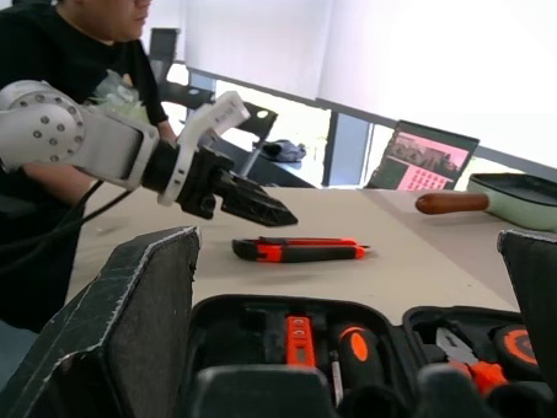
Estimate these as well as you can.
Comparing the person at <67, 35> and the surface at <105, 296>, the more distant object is the person at <67, 35>.
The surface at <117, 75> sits 1068 millimeters from the camera.
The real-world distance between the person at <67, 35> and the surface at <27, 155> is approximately 730 millimeters.
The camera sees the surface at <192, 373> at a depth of 268 millimeters.
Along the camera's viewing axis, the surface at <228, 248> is 494 millimeters out.
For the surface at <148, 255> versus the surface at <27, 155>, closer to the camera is the surface at <148, 255>.
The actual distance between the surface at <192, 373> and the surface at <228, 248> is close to 232 millimeters.
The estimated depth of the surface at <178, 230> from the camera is 98 millimeters.
